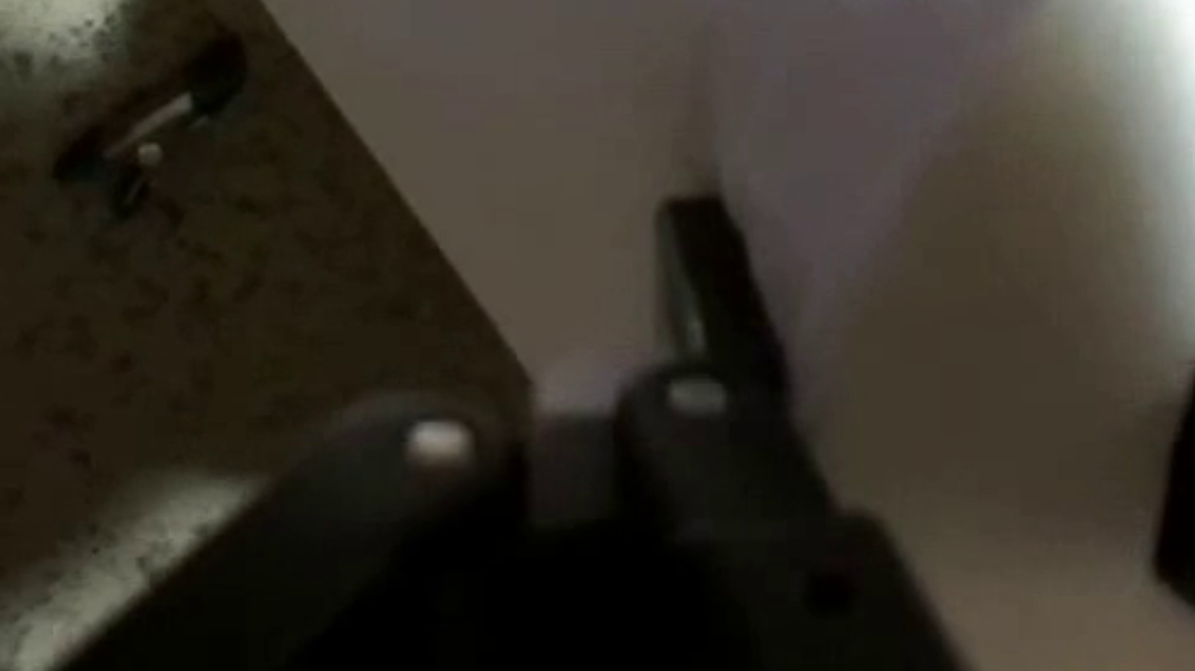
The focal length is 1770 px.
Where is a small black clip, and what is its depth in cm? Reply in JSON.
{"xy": [121, 153], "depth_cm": 44.5}
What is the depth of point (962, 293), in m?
0.127
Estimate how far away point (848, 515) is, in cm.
10.5
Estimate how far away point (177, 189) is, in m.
0.464
